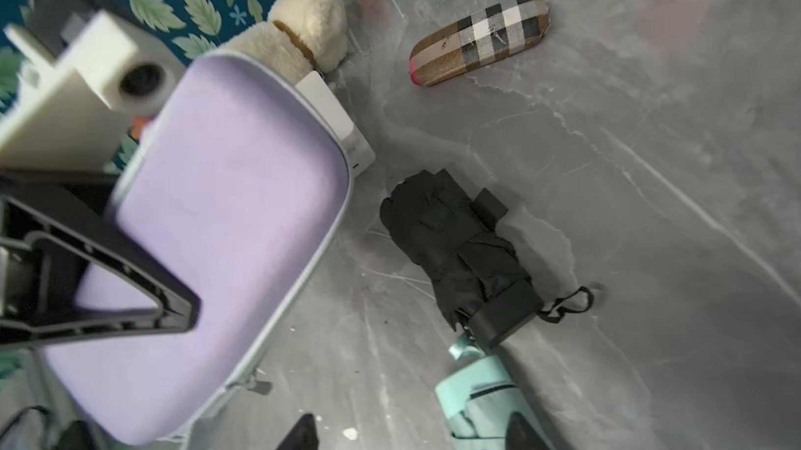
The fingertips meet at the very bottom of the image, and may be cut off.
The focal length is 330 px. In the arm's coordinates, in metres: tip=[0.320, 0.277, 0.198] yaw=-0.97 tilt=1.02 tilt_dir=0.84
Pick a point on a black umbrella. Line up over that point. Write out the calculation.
Black umbrella: pixel (461, 253)
Going straight down, the gripper lands at: (484, 438)
Gap right in the image: about -0.001 m
Gap up in the image: about 0.122 m
Image right, in the arm's axes = (cos(yaw), sin(yaw)) = (cos(-0.97), sin(-0.97)) = (0.565, -0.825)
Image up, in the arm's axes = (-sin(yaw), cos(yaw)) = (0.825, 0.565)
Move = gap right * image right + gap up * image up = -0.001 * (0.565, -0.825) + 0.122 * (0.825, 0.565) = (0.100, 0.070) m
New position = tip + move = (0.320, 0.277) + (0.100, 0.070) = (0.420, 0.347) m
Length of the move = sqrt(0.100^2 + 0.070^2) = 0.122 m
Lined up already (within 0.02 m)? 0.122 >= 0.02, so no
